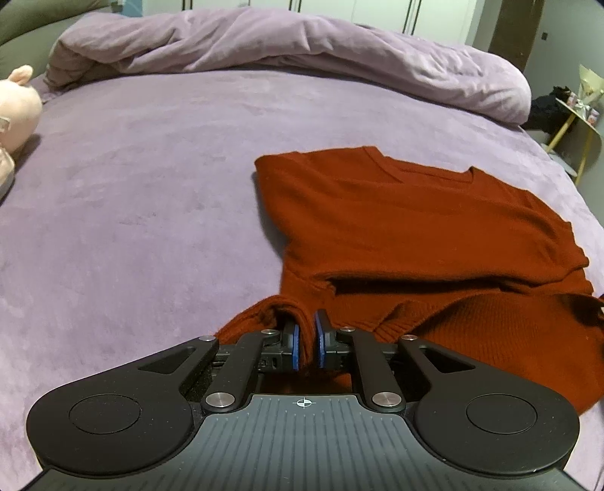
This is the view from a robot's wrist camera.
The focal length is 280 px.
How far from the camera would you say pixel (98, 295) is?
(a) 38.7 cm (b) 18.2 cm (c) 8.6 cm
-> b
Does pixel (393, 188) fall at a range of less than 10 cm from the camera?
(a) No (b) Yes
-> a
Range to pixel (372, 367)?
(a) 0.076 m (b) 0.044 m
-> a
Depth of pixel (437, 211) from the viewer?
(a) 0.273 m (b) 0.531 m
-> a
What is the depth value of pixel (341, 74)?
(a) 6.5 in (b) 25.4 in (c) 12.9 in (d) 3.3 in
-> b
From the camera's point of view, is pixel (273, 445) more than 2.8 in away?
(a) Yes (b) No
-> b
